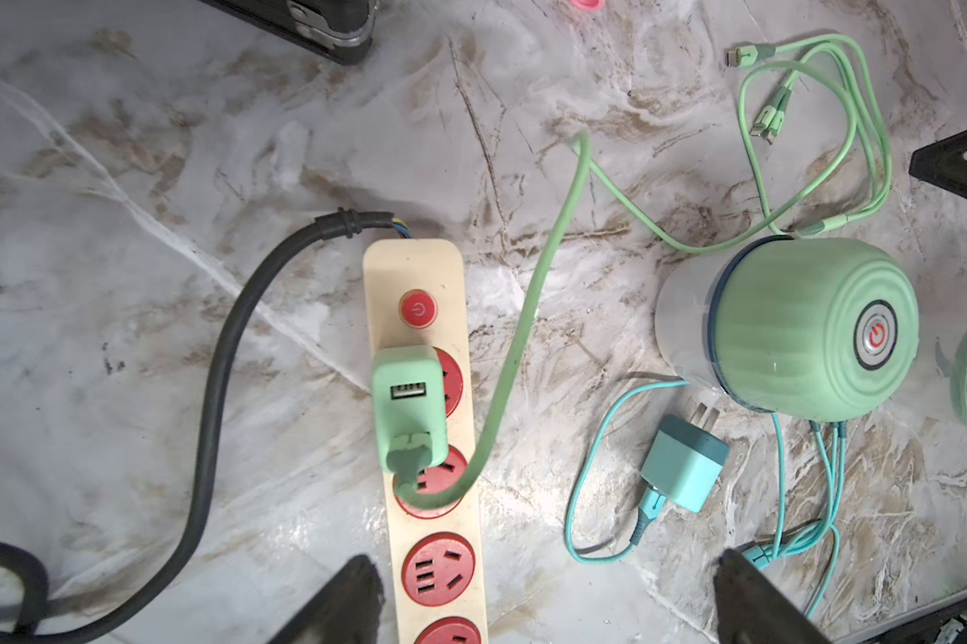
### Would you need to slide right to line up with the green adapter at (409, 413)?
nope

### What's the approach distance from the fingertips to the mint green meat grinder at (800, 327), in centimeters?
Still 10.2cm.

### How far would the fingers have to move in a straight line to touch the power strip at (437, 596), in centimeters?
Approximately 15.4cm.

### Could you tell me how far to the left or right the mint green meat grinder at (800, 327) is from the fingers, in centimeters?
Looks like 11.0cm to the right.

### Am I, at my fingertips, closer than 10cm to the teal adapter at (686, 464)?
nope

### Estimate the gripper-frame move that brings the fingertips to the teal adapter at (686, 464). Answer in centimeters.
Shift 8.5cm to the right, 9.3cm down and 13.3cm forward.

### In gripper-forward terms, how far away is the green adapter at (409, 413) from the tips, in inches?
Still 2.6in.

